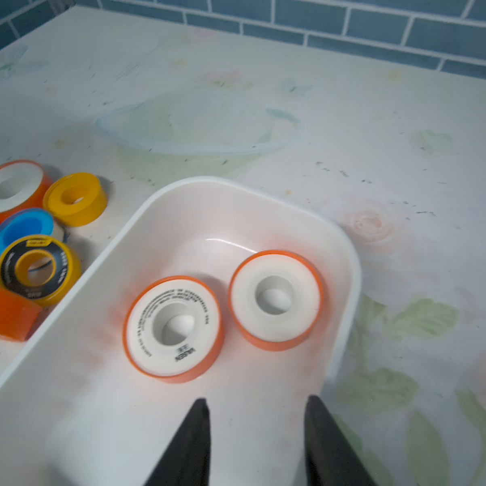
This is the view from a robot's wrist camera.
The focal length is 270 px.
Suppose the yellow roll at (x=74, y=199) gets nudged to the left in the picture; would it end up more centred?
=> no
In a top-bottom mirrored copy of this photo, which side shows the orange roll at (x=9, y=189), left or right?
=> left
